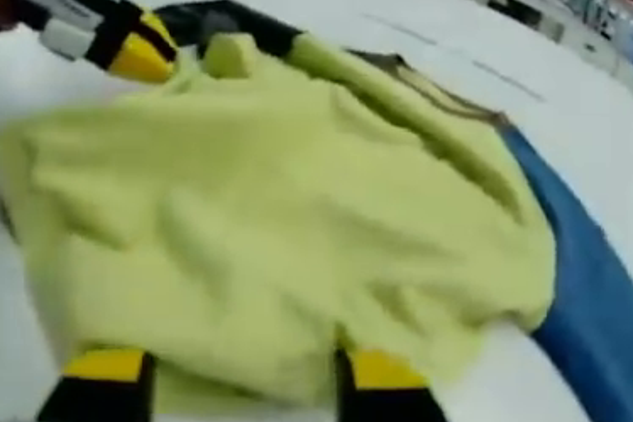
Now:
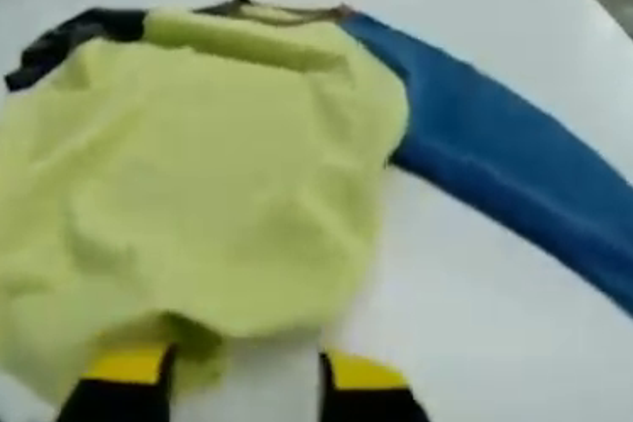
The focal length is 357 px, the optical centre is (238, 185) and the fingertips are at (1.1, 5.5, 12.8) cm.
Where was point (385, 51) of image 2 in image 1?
[538, 185]
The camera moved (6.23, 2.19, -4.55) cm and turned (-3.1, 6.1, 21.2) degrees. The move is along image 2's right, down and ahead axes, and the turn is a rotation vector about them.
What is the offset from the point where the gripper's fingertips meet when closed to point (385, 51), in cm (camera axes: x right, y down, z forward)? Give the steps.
Same point in image 1: (538, 185)
Lens distortion: too large to triangulate
Estimated depth ≈ 25.4 cm
Right of the camera ≈ 11.7 cm
Down from the camera ≈ -10.7 cm
From the fingertips = (right, down, depth) − fingertips = (11.7, -10.7, 25.4) − (1.1, 5.5, 12.8) = (10.6, -16.2, 12.6) cm
Would the fingertips close on that exact spot? no
